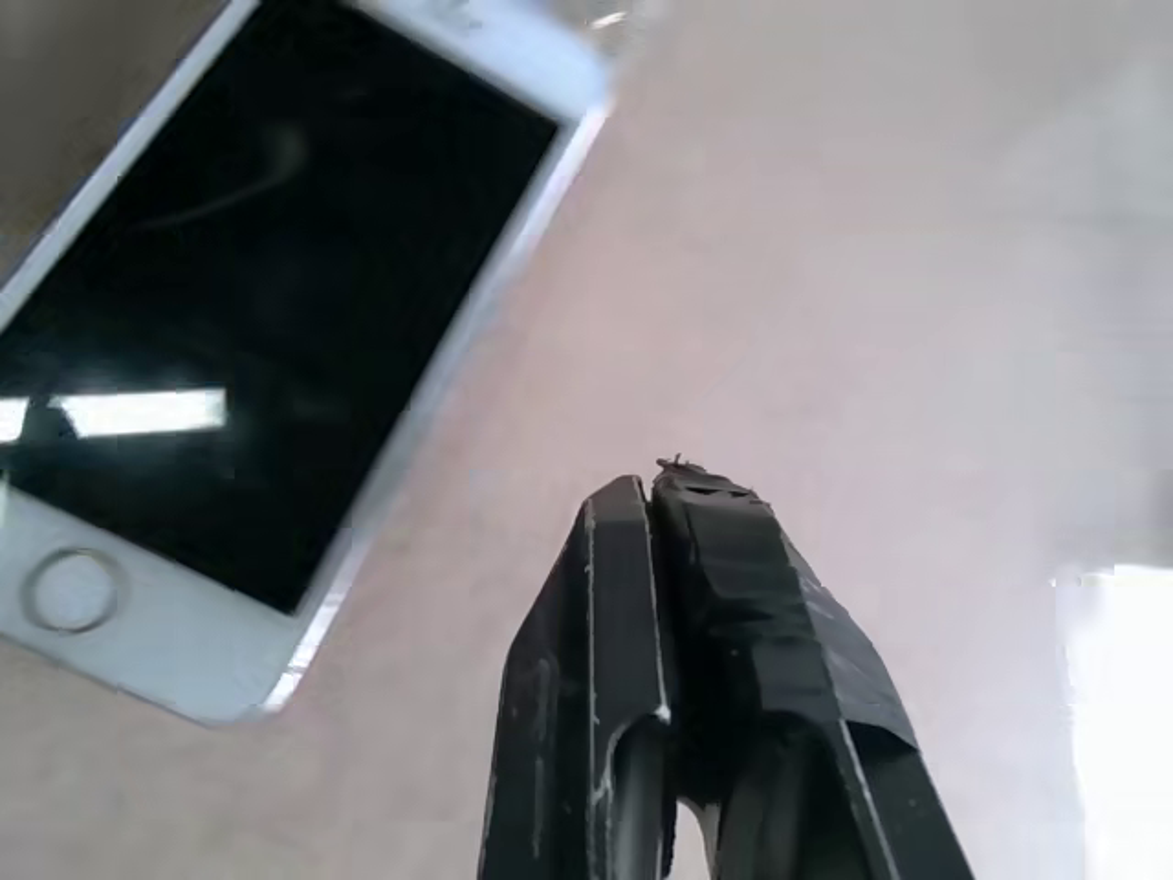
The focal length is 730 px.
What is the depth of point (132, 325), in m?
0.097
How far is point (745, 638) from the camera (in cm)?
6.1
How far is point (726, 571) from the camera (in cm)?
6.7
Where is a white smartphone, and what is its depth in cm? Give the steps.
Location: (239, 325)
Endpoints: (66, 209), (432, 408)
Apparent span = √((432 - 66)² + (408 - 209)²) = 417 px
Real span ≈ 5.6 cm
Distance from the camera = focal length · real span / apparent span = 730 · 5.6 / 417 = 9.8 cm
